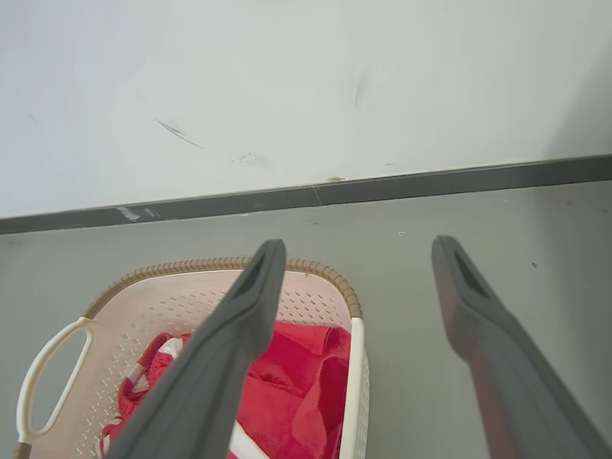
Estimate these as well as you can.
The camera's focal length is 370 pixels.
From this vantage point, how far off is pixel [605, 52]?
about 13.0 inches
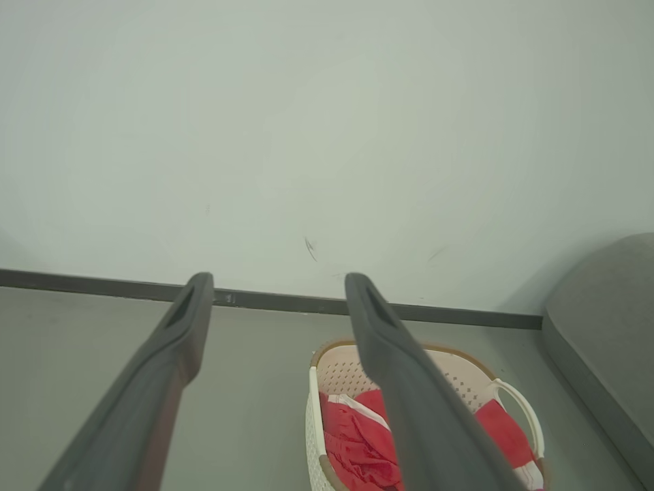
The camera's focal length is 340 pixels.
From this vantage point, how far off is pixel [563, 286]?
about 29.4 inches
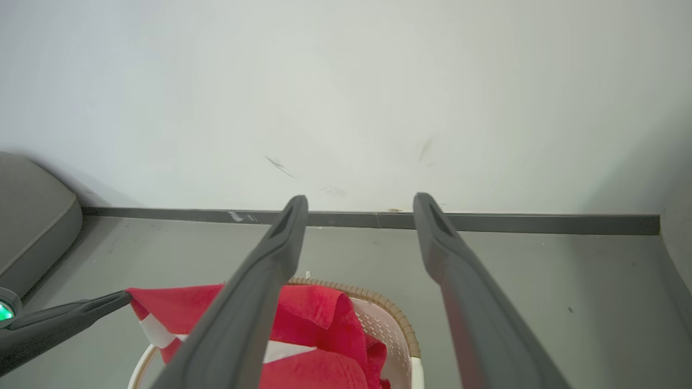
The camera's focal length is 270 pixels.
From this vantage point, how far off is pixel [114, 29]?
about 13.7 inches
